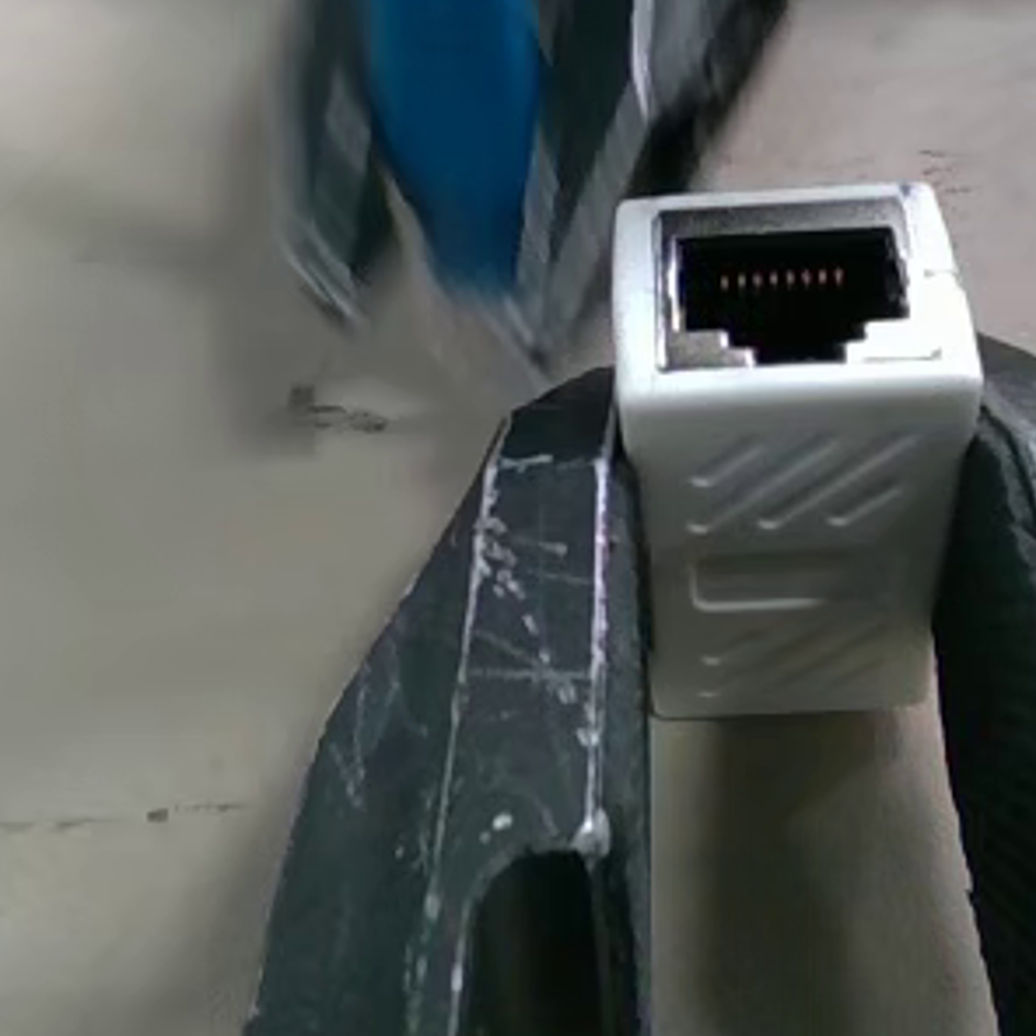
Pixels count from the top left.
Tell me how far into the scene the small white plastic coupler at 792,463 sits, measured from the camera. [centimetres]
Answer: Looks like 7.8 centimetres.
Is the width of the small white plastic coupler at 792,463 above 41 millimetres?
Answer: No.
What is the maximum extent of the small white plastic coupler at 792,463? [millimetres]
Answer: I'd guess 35 millimetres.
